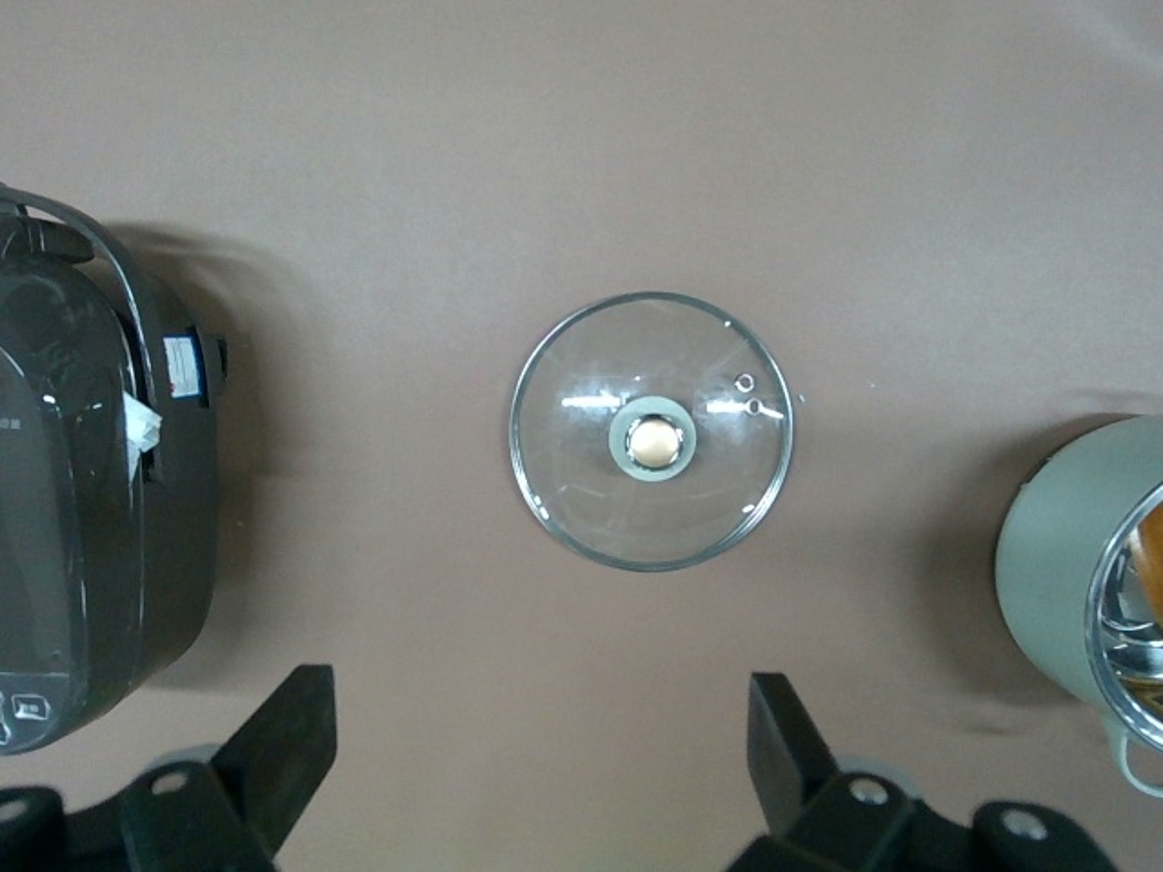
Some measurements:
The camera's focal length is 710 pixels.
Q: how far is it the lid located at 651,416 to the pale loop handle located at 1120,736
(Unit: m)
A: Approximately 0.424 m.
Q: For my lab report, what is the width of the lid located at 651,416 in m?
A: roughly 0.240 m
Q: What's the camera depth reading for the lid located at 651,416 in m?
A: The lid located at 651,416 sits about 0.550 m away.
